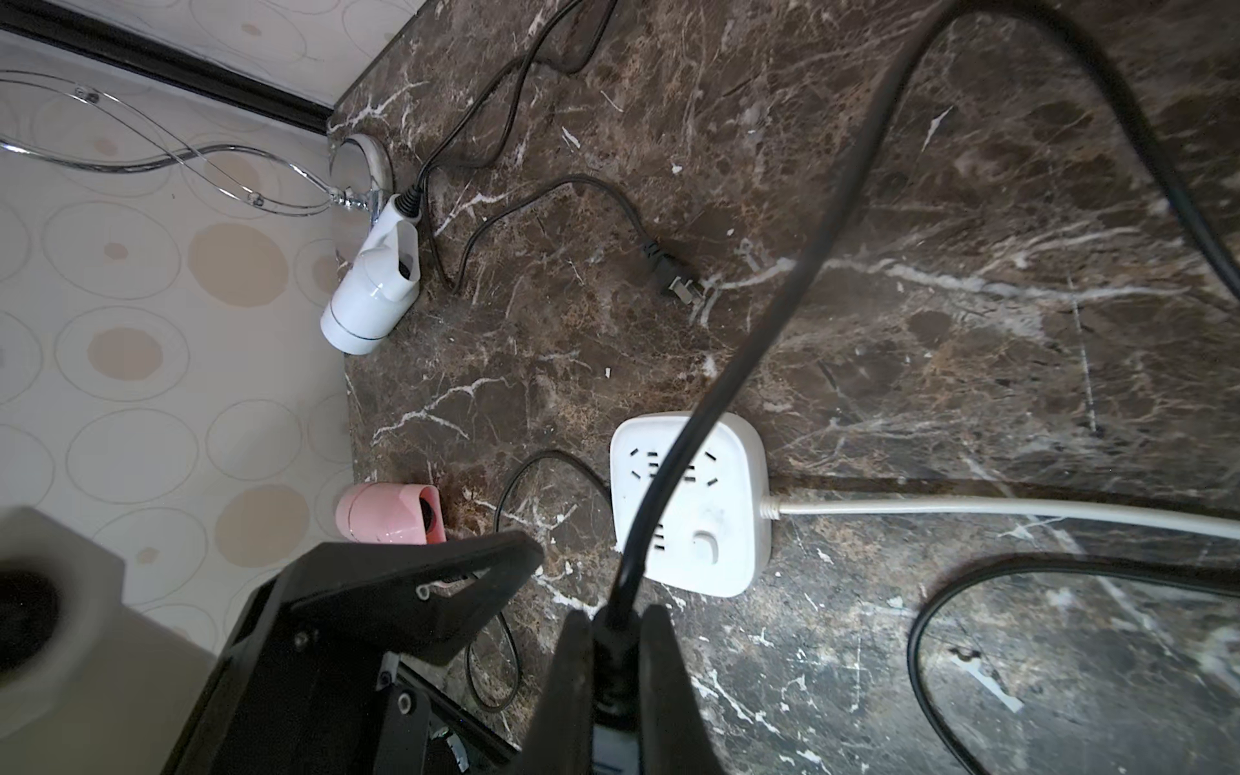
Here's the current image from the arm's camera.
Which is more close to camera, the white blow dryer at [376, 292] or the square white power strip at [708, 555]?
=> The square white power strip.
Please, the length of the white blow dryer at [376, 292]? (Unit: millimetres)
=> About 165 millimeters.
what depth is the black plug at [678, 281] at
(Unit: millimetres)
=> About 260 millimeters.
